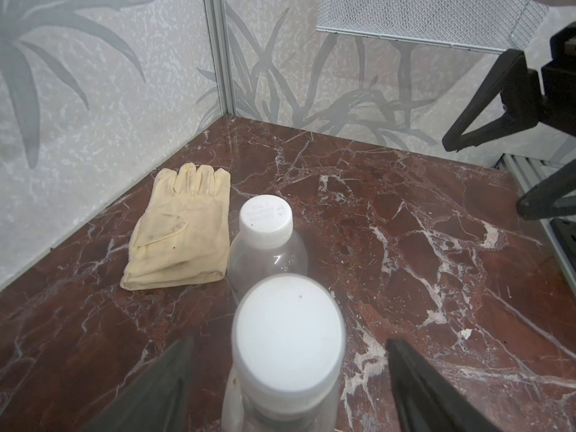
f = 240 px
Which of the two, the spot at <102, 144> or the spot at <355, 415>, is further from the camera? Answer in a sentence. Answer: Of the pair the spot at <102, 144> and the spot at <355, 415>, the one farther out is the spot at <102, 144>.
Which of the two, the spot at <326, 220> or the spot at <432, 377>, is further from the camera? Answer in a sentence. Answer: Of the pair the spot at <326, 220> and the spot at <432, 377>, the one farther out is the spot at <326, 220>.
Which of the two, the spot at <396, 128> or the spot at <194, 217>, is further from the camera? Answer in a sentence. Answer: Of the pair the spot at <396, 128> and the spot at <194, 217>, the one farther out is the spot at <396, 128>.
